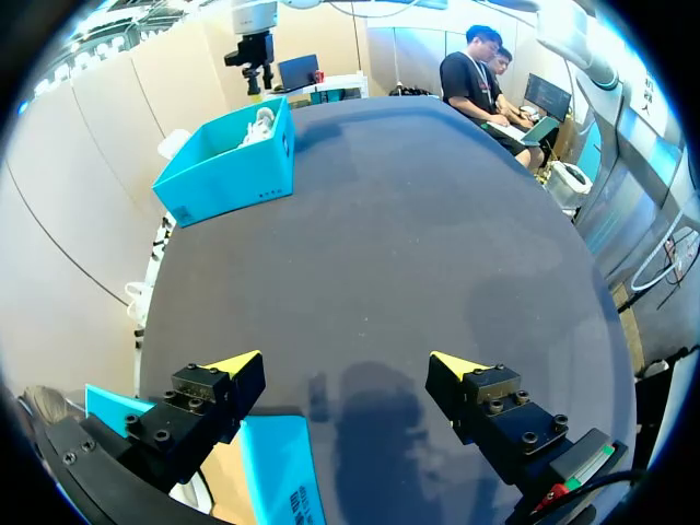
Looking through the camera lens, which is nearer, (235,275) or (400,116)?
(235,275)

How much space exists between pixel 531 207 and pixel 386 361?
46.0 cm

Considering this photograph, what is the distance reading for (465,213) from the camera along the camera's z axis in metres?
0.389

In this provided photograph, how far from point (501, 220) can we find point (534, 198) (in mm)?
166

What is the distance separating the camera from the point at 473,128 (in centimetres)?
61.0

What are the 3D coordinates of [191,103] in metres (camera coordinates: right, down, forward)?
(-1.591, -1.679, 1.496)

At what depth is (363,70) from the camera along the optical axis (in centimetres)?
162.6

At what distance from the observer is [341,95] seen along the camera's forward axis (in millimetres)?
1453

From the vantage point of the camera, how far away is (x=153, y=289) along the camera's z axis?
0.370 metres

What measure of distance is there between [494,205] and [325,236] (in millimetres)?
351

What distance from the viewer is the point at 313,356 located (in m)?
0.281

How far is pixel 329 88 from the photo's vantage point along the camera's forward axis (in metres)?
1.339

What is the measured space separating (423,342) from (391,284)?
0.095m

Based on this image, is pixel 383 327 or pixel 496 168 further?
pixel 496 168

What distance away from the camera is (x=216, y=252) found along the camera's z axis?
39.9 centimetres

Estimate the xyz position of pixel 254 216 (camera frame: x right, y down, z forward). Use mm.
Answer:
(-192, -106, 440)

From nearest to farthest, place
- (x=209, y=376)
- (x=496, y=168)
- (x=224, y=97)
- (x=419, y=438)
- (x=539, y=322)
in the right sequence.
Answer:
(x=209, y=376), (x=419, y=438), (x=539, y=322), (x=496, y=168), (x=224, y=97)

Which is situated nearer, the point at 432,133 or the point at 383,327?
the point at 383,327

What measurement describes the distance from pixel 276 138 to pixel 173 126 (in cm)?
221.7

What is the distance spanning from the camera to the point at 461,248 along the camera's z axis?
34.7cm

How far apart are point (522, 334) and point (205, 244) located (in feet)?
1.946

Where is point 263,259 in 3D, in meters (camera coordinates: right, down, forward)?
(-0.144, -0.013, 0.375)

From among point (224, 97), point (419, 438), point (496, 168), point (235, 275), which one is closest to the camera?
point (419, 438)
